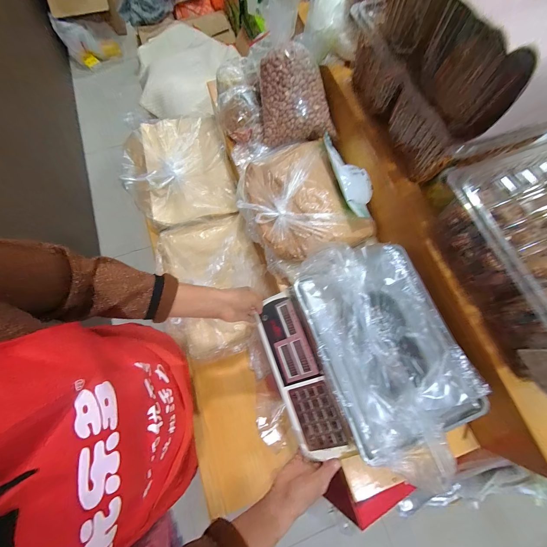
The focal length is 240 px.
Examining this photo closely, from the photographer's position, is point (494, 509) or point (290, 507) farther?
point (494, 509)

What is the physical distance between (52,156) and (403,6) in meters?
1.52

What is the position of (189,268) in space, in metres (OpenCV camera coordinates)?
(-0.251, -0.016, 0.724)

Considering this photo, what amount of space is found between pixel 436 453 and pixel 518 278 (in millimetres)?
286

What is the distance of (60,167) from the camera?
48.14 inches

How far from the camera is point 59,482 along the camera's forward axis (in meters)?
0.18

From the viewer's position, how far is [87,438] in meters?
0.21

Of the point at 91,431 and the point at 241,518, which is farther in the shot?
the point at 241,518

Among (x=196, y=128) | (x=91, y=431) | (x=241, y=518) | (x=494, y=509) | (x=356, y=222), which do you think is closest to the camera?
(x=91, y=431)

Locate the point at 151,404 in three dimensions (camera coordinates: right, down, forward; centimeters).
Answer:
(-15.5, 16.6, 30.7)

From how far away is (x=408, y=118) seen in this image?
48.6 centimetres

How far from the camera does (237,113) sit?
2.278 ft

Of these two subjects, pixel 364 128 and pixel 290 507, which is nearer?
pixel 290 507

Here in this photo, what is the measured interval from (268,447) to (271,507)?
257 millimetres

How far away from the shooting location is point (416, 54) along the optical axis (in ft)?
1.44

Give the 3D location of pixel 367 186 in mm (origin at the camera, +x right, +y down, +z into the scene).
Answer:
(219, -202, 564)

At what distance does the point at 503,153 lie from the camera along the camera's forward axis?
1.319ft

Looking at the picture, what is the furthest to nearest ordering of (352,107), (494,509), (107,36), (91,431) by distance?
(107,36)
(494,509)
(352,107)
(91,431)

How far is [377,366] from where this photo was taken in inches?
17.06

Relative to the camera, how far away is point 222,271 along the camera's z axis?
718mm

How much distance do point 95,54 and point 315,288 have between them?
8.238 ft

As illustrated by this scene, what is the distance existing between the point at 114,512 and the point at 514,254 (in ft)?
1.83

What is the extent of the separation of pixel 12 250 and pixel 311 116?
2.080 ft
